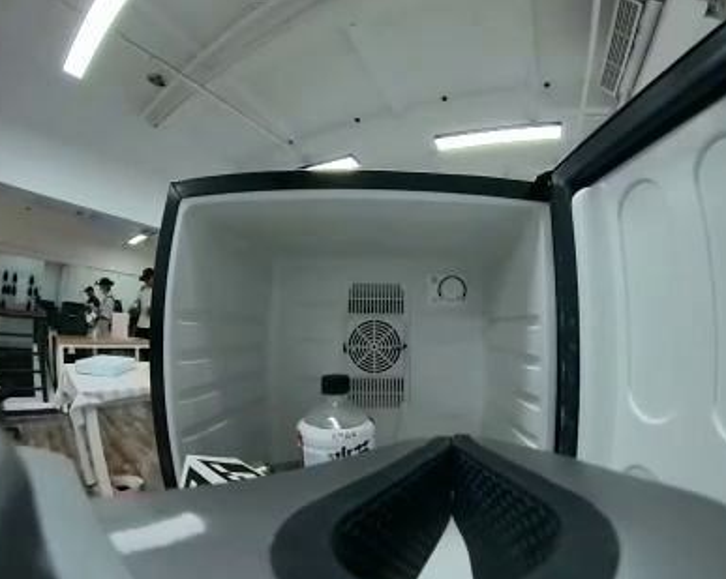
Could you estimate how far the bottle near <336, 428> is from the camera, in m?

0.28 meters

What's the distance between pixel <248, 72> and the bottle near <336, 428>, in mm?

3621 millimeters

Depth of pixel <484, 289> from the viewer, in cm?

41 centimeters

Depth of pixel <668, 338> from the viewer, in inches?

4 inches

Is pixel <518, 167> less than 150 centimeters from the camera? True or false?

False

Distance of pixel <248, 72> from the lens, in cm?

267 centimeters

